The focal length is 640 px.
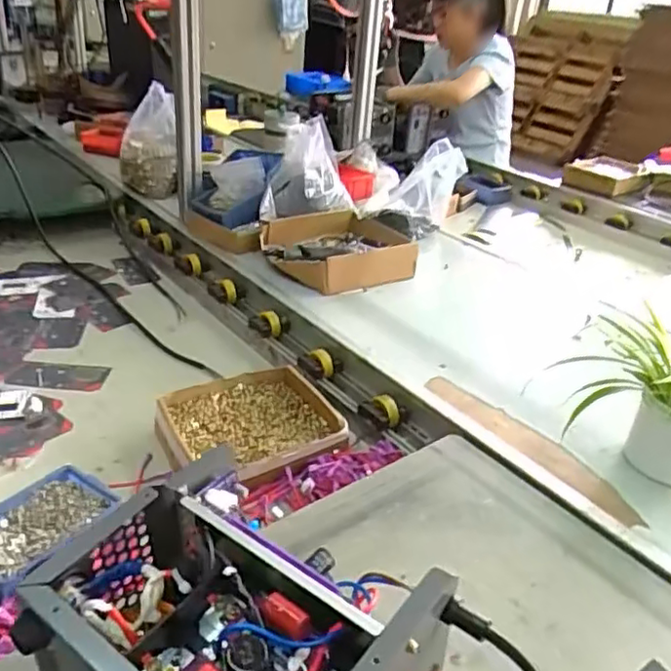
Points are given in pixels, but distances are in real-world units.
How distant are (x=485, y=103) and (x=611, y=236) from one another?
593 millimetres

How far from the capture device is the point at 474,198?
184.3 centimetres

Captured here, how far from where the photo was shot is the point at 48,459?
822 mm

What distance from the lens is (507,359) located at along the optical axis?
5.708 ft

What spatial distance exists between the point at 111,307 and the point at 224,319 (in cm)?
23.7

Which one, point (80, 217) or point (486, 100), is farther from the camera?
point (486, 100)

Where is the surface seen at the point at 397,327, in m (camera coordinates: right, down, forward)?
(0.097, -0.013, 0.996)

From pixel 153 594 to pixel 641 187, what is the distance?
5.803ft

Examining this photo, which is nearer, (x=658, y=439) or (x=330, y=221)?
(x=658, y=439)

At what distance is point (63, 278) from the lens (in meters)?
1.293

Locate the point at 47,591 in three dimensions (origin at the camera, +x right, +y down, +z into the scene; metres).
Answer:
(-0.175, 0.155, 0.385)

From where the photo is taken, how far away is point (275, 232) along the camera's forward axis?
49.04 inches

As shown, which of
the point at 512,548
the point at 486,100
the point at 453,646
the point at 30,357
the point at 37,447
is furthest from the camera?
the point at 486,100

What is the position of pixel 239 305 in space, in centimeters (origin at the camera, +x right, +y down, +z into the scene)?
(-17.9, -5.5, 118.2)

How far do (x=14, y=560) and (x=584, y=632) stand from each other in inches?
21.63

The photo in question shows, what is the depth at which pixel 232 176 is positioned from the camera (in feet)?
4.432

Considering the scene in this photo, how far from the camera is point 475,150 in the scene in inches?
81.05

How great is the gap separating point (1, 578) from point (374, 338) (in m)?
0.581

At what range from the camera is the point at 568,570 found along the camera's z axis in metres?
0.615

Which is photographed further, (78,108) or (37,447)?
(78,108)

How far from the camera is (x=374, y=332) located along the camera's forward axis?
0.994m

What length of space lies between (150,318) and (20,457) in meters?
0.397

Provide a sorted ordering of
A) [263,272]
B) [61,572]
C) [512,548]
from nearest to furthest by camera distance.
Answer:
[61,572] < [512,548] < [263,272]
